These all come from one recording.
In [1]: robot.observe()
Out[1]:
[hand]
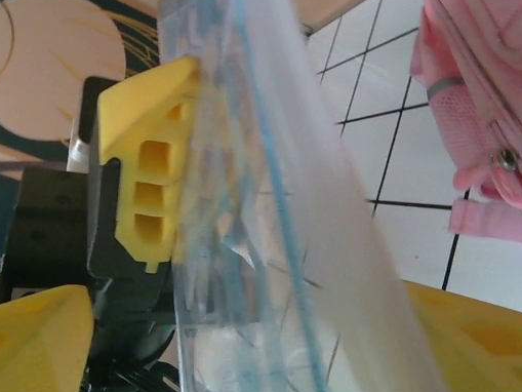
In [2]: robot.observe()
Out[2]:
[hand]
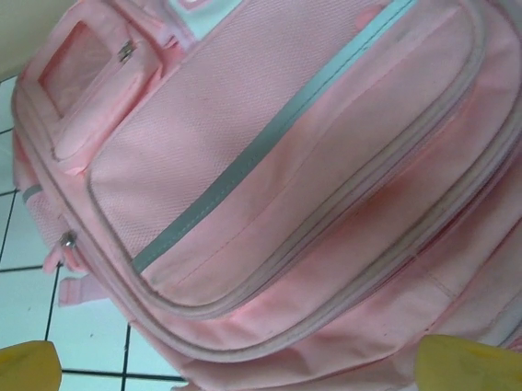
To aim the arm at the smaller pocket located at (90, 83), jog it 109 mm left and 46 mm up.
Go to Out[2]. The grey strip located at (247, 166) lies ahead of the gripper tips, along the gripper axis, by 112 mm.
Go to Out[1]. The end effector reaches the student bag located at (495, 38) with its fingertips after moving 153 mm right, 30 mm up and 167 mm forward.
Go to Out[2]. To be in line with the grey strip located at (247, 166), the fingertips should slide 8 mm right.
